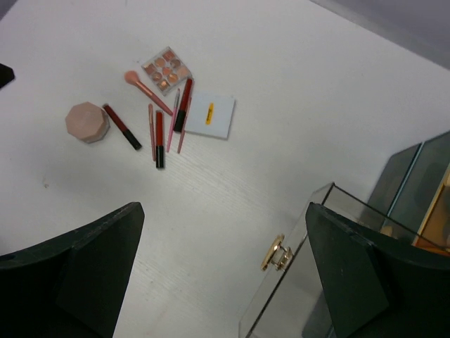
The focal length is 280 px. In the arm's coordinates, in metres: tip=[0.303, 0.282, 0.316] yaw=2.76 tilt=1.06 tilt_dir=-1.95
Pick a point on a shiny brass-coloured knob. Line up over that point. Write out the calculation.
Shiny brass-coloured knob: pixel (278, 252)
Where the gripper would land: (227, 219)
Error right in the picture ≈ 0.051 m
Error up in the picture ≈ -0.037 m
Picture right, in the arm's axes = (cos(yaw), sin(yaw)) = (cos(2.76), sin(2.76)) = (-0.928, 0.372)
Picture up, in the arm's axes = (-sin(yaw), cos(yaw)) = (-0.372, -0.928)
Move = error right · picture right + error up · picture up = 0.051 · (-0.928, 0.372) + (-0.037) · (-0.372, -0.928) = (-0.034, 0.053) m
Target = tip + move = (0.303, 0.282) + (-0.034, 0.053) = (0.269, 0.335) m
Length of the move = √((-0.034)² + 0.053²) = 0.063 m
Lined up to begin with (within 0.02 m)? 0.063 ≥ 0.02, so no
